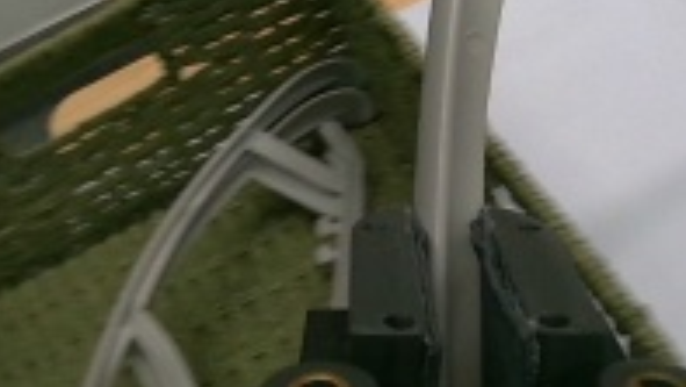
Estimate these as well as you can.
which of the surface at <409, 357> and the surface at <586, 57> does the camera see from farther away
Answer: surface at <586, 57>
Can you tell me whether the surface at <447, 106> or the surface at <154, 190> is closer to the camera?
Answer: surface at <447, 106>
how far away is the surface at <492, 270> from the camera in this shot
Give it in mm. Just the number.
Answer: 88
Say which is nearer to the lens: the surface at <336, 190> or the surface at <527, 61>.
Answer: surface at <336, 190>
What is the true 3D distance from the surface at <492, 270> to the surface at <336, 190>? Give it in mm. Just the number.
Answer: 266
